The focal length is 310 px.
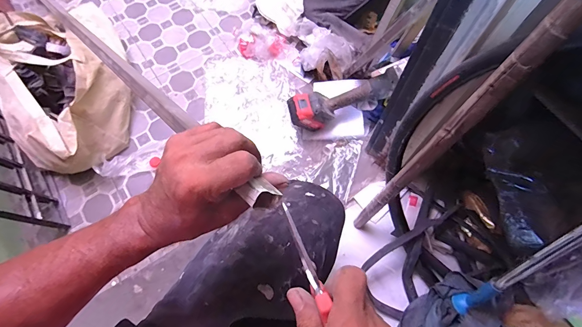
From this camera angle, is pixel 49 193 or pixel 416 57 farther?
pixel 49 193

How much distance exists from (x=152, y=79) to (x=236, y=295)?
2.753 feet

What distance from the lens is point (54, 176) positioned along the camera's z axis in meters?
0.88

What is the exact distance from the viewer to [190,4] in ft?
3.73

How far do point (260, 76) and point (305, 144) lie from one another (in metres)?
0.28

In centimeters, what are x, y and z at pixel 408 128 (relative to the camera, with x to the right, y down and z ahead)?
(20.0, -5.9, 53.3)

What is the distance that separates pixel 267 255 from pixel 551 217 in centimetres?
50.4

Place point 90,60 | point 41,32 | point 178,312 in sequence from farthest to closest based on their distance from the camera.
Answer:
point 41,32 > point 90,60 > point 178,312

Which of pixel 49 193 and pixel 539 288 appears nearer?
pixel 539 288

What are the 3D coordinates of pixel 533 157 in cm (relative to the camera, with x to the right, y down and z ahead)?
(44.1, -1.2, 57.0)

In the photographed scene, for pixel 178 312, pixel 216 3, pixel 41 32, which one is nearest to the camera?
pixel 178 312

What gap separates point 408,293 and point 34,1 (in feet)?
5.24

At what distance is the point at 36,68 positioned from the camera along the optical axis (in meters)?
0.83

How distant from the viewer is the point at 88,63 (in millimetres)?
838

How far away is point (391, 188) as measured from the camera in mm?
587

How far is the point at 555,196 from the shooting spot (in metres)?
0.55

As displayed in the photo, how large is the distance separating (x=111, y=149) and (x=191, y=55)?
1.320 ft

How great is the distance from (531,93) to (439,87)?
20.7 centimetres

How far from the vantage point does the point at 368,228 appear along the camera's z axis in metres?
0.77

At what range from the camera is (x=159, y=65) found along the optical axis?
1042 mm

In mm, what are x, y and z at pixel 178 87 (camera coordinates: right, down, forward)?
(-359, -242, 999)

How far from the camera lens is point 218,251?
17.59 inches

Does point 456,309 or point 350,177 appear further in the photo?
point 350,177
